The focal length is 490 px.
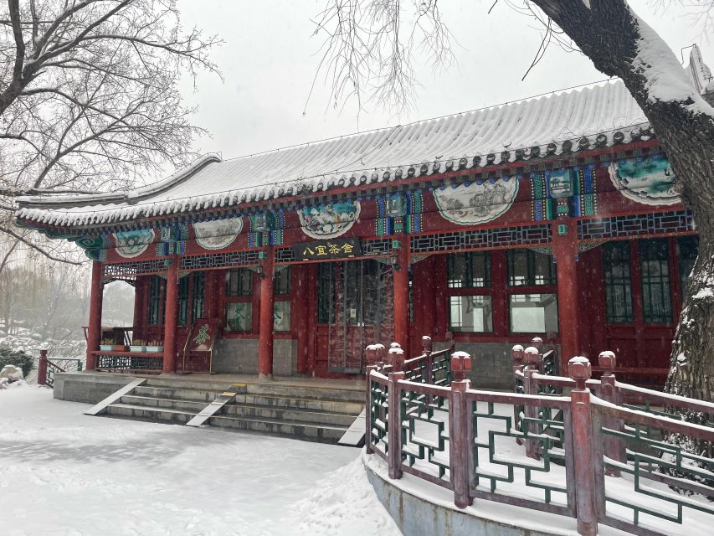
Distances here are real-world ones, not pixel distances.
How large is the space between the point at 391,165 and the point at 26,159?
14.3 m

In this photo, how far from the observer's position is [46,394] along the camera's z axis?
36.9ft

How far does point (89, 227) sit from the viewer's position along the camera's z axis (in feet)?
33.5

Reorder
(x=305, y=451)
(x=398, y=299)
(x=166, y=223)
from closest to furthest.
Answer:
(x=305, y=451)
(x=398, y=299)
(x=166, y=223)

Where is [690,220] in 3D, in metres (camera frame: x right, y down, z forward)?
(4.29, -0.61, 6.29)

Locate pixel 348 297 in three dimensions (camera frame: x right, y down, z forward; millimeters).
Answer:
(-165, 587, 9672)

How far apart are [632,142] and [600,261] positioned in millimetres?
2669

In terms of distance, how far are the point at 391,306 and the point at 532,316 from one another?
2558mm

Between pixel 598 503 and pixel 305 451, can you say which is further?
pixel 305 451

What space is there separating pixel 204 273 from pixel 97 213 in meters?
2.55

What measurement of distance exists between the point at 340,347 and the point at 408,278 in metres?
2.38

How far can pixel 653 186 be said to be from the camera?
6230 mm

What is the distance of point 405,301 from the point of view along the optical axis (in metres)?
7.93

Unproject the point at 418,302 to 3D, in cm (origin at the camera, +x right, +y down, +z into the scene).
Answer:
(111, 63, 888)

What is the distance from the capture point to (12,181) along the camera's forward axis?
54.0 ft

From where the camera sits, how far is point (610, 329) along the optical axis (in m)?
7.53

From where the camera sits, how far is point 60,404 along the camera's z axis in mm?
9867

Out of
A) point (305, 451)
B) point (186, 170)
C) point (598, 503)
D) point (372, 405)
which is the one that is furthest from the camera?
point (186, 170)

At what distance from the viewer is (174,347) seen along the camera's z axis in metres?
10.2

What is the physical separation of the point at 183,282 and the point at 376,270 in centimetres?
491

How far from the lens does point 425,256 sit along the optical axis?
7852mm

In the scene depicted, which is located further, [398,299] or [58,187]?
[58,187]

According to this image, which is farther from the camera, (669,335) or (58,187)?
(58,187)
